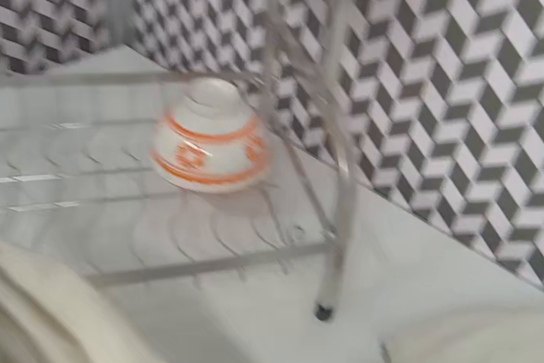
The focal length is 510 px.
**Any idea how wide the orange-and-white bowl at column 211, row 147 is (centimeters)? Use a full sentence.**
The span of the orange-and-white bowl at column 211, row 147 from edge to edge is 10.0 centimeters.

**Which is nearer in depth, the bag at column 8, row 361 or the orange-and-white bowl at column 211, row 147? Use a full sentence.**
For the bag at column 8, row 361 versus the orange-and-white bowl at column 211, row 147, closer to the camera is the bag.

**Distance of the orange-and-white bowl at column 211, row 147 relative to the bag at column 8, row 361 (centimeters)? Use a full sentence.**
Between the bag at column 8, row 361 and the orange-and-white bowl at column 211, row 147, the distance is 28.3 centimeters.

